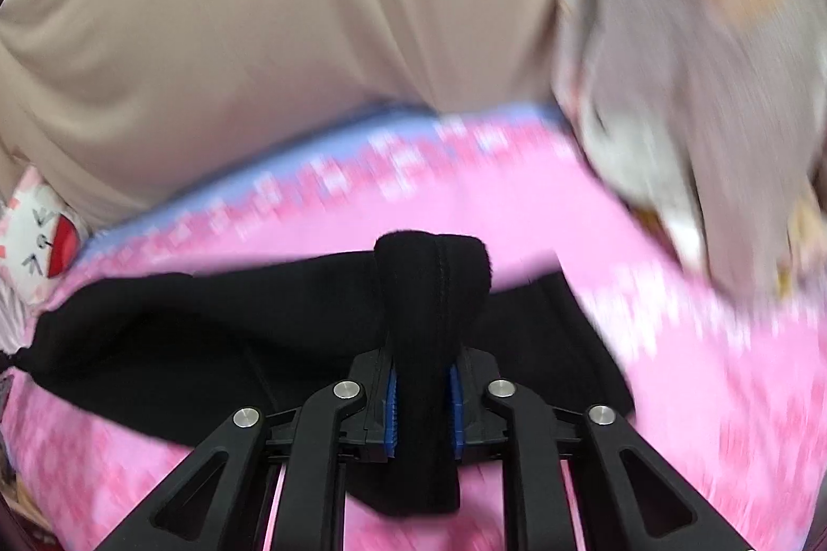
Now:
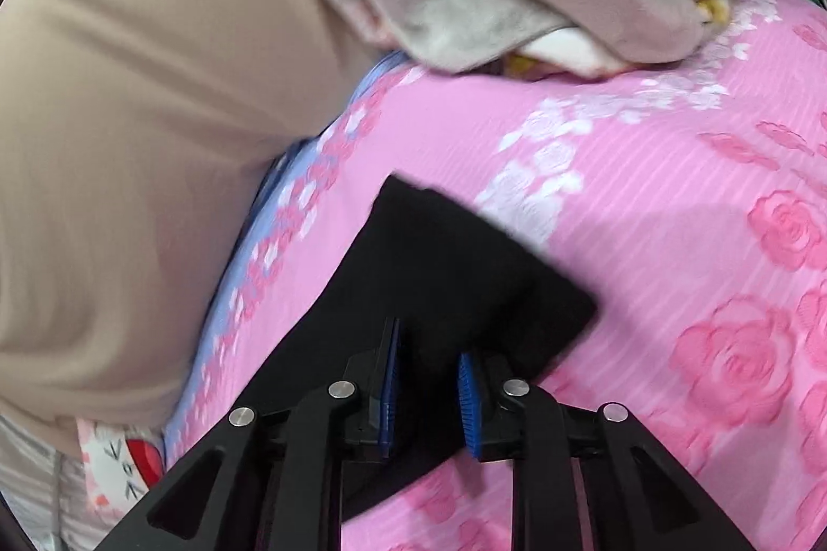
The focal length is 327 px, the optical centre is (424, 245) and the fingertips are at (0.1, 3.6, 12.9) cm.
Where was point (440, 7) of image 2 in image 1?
[632, 130]
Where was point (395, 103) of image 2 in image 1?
[541, 167]
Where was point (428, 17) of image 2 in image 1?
[617, 127]
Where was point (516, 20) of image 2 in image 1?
[674, 193]
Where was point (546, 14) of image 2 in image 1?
[692, 207]
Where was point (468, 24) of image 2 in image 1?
[641, 162]
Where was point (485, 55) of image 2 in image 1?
[636, 195]
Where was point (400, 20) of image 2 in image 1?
[595, 107]
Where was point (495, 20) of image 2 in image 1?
[660, 177]
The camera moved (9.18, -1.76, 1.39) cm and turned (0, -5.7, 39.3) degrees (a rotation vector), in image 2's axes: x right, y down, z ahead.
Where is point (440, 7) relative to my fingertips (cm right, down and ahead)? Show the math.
Same point in image 1: (632, 130)
Lens distortion: too large to triangulate
Depth by eye ≈ 21.6 cm
Right of the camera ≈ 1.3 cm
Down from the camera ≈ -19.6 cm
From the fingertips = (right, down, depth) − fingertips = (1.3, -19.6, 21.6) − (0.1, 3.6, 12.9) = (1.2, -23.2, 8.7) cm
If I closed now, would that point be between the fingertips? no
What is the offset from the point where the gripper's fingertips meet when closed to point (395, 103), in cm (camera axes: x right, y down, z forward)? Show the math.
Same point in image 1: (541, 167)
Lens distortion: small
With the camera's turn undone = (541, 167) rotated by (0, 5.7, -39.3) degrees = (497, 95)
Shift in x = 497 − 395 = 102 px
Pixels from centre = 497 − 424 = 73 px
Depth = (focal length × move right − pixels from centre × move ahead) ÷ shift = (327 × 9.18 − 73 × 1.39) ÷ 102 = (3001.86 − 101.47) ÷ 102 = 2900.39 ÷ 102 = 28.4 cm
Right of the camera ≈ -2.6 cm
Down from the camera ≈ -13.3 cm
From the fingertips = (right, down, depth) − fingertips = (-2.6, -13.3, 28.4) − (0.1, 3.6, 12.9) = (-2.7, -16.9, 15.5) cm
If I closed now, would that point be between the fingertips? no
